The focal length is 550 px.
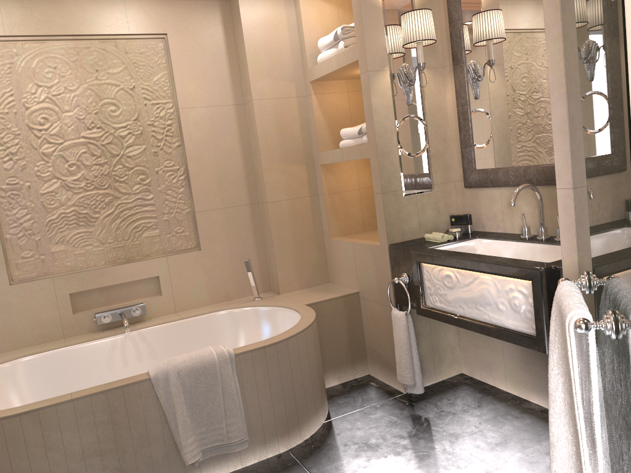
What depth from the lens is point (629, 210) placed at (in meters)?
1.65

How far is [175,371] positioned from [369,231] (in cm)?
177

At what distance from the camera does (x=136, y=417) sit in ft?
7.51

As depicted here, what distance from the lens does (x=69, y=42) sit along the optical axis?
307 centimetres

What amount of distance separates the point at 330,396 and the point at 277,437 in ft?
2.06

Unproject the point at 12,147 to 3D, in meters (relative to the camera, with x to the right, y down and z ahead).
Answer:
(-1.66, -0.49, 2.98)

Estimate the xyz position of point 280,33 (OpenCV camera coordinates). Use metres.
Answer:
(-0.22, -1.27, 3.43)

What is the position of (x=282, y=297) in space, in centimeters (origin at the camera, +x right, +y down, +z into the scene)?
(-21, 39, 344)

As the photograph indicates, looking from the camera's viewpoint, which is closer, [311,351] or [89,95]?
[311,351]

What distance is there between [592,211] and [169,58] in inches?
104

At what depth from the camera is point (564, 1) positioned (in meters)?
1.77

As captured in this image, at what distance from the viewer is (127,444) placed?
89.8 inches

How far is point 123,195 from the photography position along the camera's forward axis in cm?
325

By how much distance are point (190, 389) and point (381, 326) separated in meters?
1.25

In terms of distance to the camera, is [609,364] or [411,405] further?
[411,405]

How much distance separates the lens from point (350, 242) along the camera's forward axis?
3333 millimetres

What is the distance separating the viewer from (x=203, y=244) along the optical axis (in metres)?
3.45

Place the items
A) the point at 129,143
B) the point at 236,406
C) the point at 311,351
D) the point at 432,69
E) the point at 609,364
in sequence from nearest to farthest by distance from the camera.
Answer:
the point at 609,364 → the point at 236,406 → the point at 311,351 → the point at 432,69 → the point at 129,143

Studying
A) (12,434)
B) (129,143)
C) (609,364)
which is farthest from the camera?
(129,143)

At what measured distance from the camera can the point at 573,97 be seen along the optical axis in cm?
168

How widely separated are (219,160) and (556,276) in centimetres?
218

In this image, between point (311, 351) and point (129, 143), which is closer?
point (311, 351)

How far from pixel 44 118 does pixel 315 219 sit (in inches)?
67.0
